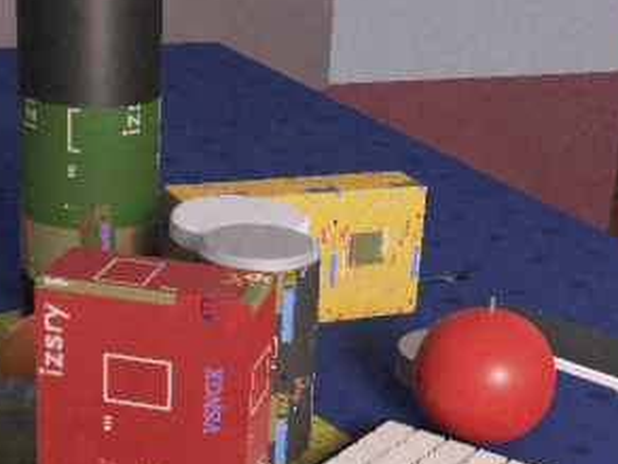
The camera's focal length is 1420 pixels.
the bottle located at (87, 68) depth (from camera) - 85 centimeters
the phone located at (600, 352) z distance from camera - 93 centimeters
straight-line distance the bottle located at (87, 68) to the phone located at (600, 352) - 38 centimeters
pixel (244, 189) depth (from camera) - 93 centimeters
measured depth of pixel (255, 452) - 54 centimeters
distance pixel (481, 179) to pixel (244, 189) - 46 centimeters
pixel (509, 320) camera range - 79 centimeters
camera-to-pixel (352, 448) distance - 75 centimeters
